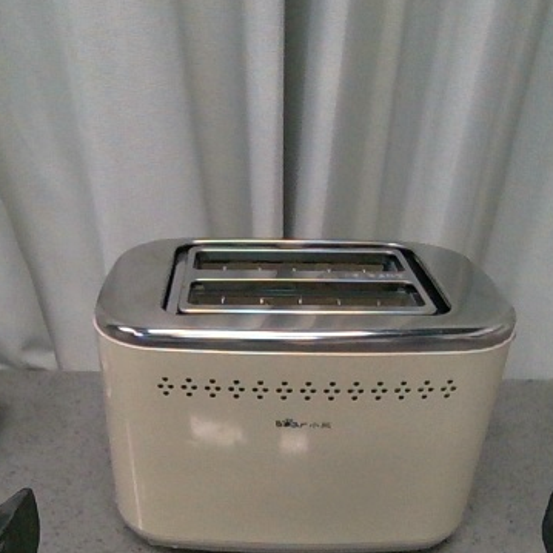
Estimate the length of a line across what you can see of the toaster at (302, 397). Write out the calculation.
Actual span: about 23.1 cm
Opposite edges: (106, 394), (495, 400)
Span in pixels = sqrt((495 - 106)^2 + (400 - 394)^2) = 389 px
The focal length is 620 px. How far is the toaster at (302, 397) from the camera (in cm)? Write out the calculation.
Depth = focal length * actual span / span in pixels = 620 * 23.1 / 389 = 36.8 cm
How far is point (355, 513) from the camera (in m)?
0.393
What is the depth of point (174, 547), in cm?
43.5
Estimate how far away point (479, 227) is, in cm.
60.3
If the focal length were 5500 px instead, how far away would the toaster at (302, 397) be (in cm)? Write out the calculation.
Depth = focal length * actual span / span in pixels = 5500 * 23.1 / 389 = 326.6 cm
